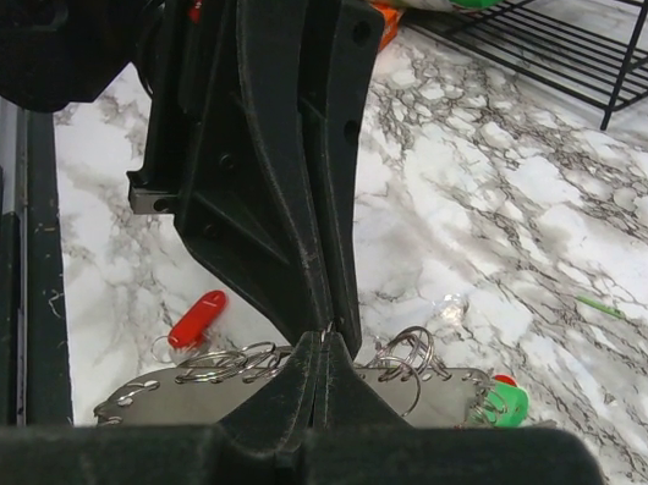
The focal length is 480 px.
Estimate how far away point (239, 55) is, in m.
0.142
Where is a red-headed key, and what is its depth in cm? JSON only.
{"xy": [185, 335], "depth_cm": 30.5}
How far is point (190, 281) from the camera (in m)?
0.343
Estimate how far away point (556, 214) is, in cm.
34.0
